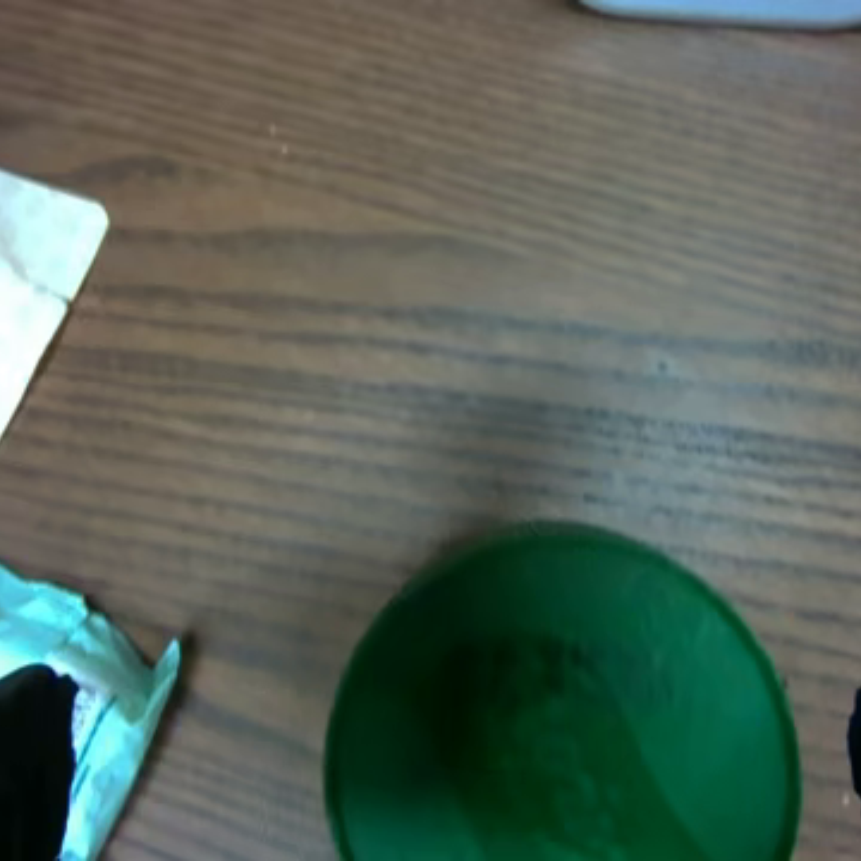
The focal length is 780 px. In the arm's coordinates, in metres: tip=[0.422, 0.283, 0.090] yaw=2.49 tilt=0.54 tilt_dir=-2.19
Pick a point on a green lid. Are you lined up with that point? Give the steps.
Green lid: pixel (560, 725)
Where the gripper would land: (481, 689)
Error right in the picture ≈ 0.011 m
Error up in the picture ≈ -0.004 m
Picture right, in the arm's axes = (cos(yaw), sin(yaw)) = (cos(2.49), sin(2.49)) = (-0.795, 0.606)
Picture up, in the arm's axes = (-sin(yaw), cos(yaw)) = (-0.606, -0.795)
Move = error right × picture right + error up × picture up = 0.011 × (-0.795, 0.606) + (-0.004) × (-0.606, -0.795) = (-0.006, 0.010) m
Goal = tip + move = (0.422, 0.283) + (-0.006, 0.010) = (0.416, 0.293) m
Length of the move = √((-0.006)² + 0.010²) = 0.012 m
Lined up (within 0.02 m)? 0.012 < 0.02, so yes
